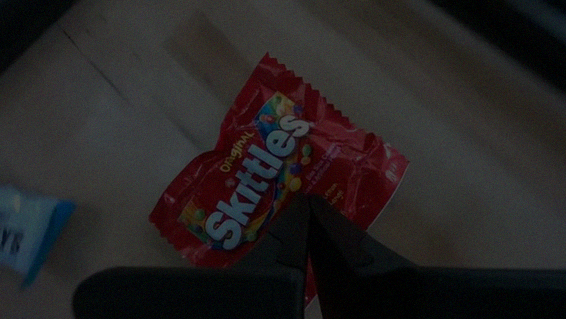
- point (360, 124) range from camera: 10.1 centimeters
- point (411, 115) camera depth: 9.8 centimeters
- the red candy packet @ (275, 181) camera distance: 10.1 centimeters
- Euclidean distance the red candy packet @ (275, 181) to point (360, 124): 3.6 centimeters
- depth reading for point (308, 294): 9.7 centimeters
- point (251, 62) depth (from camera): 10.8 centimeters
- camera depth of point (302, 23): 10.7 centimeters
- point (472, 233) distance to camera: 9.2 centimeters
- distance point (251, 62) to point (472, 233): 9.7 centimeters
